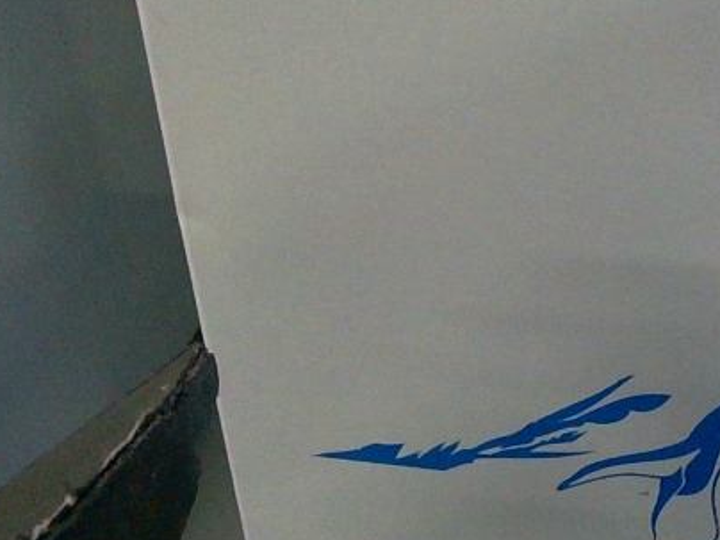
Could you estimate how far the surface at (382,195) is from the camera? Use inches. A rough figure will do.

7

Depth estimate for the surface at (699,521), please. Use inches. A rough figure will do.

9

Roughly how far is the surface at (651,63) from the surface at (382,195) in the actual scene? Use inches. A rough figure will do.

3

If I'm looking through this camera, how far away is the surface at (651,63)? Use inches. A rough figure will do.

6

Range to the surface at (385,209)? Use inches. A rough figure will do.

7

